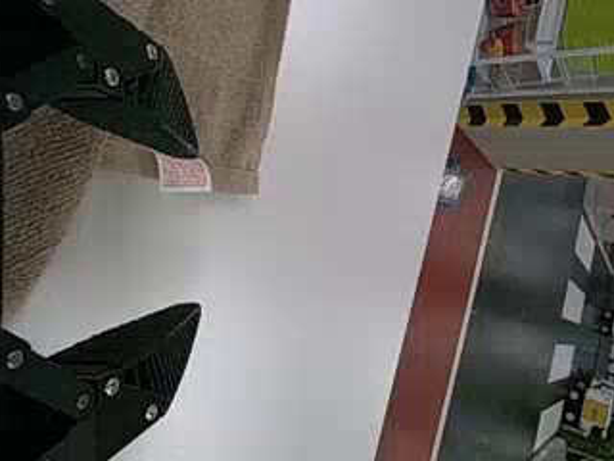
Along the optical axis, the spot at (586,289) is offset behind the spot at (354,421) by 21 ft.
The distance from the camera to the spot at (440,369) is 9 ft.
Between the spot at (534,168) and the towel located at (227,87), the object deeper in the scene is the spot at (534,168).
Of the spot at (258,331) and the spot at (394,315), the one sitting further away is the spot at (394,315).
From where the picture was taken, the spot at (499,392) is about 12 ft away.
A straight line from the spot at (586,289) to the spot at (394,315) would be 27 ft long.
